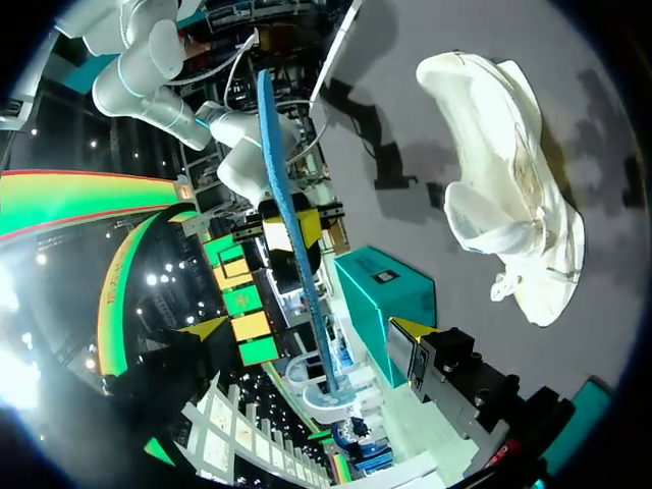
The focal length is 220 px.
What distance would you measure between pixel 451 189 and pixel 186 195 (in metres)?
7.332

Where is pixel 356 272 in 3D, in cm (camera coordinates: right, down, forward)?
(10.2, 7.9, 58.5)

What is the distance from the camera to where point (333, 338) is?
5765 millimetres

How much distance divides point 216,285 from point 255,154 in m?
7.213

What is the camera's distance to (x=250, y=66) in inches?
70.42

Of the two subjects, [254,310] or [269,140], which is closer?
[269,140]

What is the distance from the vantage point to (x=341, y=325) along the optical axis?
16.627 feet

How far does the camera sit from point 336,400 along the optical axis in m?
4.637

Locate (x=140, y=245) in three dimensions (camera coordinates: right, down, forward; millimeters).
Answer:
(-4152, 27, 3738)

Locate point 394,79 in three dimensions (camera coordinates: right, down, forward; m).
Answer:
(0.137, -0.296, 0.289)

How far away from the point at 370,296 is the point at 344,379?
5862mm

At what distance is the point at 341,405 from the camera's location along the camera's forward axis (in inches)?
175.38

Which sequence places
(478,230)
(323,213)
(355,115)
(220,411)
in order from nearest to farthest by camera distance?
1. (478,230)
2. (323,213)
3. (355,115)
4. (220,411)

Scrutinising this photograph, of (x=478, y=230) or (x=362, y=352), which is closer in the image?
(x=478, y=230)

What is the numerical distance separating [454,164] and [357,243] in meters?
0.658

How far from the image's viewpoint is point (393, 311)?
0.408 m

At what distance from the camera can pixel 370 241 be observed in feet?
2.415

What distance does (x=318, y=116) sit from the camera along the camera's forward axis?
789 mm

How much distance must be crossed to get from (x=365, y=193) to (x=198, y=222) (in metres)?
7.039

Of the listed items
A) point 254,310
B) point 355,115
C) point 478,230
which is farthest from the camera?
point 254,310

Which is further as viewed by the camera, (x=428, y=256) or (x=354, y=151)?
(x=354, y=151)

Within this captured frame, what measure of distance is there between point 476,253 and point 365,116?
1.292 ft

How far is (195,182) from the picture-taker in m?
1.960
